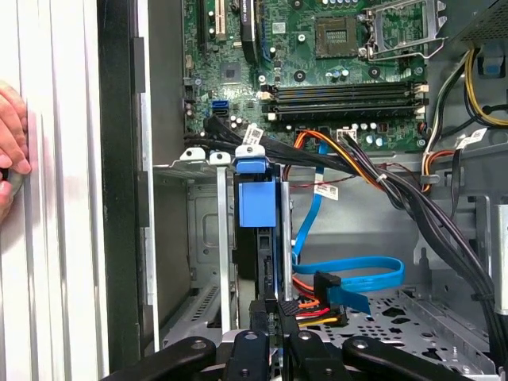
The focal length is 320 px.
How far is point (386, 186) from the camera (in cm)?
25.8
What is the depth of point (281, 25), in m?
0.324
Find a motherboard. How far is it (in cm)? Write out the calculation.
Location: (288, 67)
Endpoints: (185, 75), (425, 75)
Apparent size = 425 - 185 = 240 px
Real size: about 24.4 cm
Depth = focal length * real size / apparent size = 320 * 24.4 / 240 = 32.5 cm
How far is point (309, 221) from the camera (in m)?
0.270
